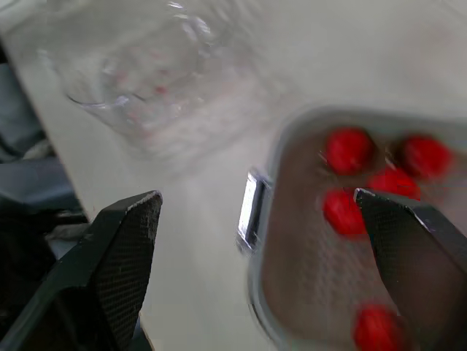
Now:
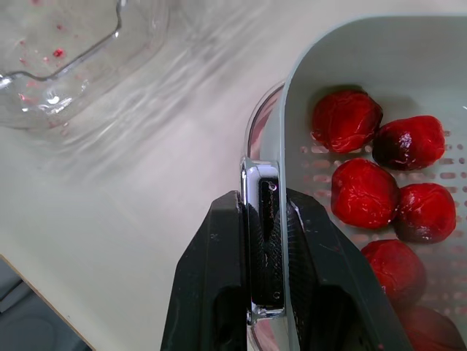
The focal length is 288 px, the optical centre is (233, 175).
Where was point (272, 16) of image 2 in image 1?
[322, 70]
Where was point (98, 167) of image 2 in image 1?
[166, 171]
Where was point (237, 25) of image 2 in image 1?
[291, 76]
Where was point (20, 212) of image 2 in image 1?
[109, 194]
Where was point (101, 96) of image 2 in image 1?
[179, 120]
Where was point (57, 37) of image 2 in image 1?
[160, 78]
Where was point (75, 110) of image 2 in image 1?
[161, 127]
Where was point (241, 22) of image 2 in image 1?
[295, 73]
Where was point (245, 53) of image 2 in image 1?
[294, 97]
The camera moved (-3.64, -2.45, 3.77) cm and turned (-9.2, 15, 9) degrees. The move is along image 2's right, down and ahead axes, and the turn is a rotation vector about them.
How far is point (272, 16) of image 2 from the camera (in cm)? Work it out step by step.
Same point in image 1: (322, 70)
Lens distortion: small
Without the rotation = (322, 70) rotated by (9.2, -15, -9) degrees = (226, 12)
Disparity in x = 226 - 272 = -46 px
Pixels from centre = 226 - 233 = -7 px
Depth = (focal length * move right - pixels from centre * move ahead) / disparity = (288 * (-3.64) - (-7) * 3.77) / (-46) = (-1048.32 - (-26.39)) / (-46) = -1021.93 / (-46) = 22.2 cm
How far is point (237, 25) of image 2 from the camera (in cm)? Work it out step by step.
Same point in image 1: (291, 76)
Lens distortion: small
Without the rotation = (291, 76) rotated by (9.2, -15, -9) degrees = (195, 20)
Disparity in x = 195 - 237 = -42 px
Pixels from centre = 195 - 233 = -38 px
Depth = (focal length * move right - pixels from centre * move ahead) / disparity = (288 * (-3.64) - (-38) * 3.77) / (-42) = (-1048.32 - (-143.26)) / (-42) = -905.06 / (-42) = 21.5 cm
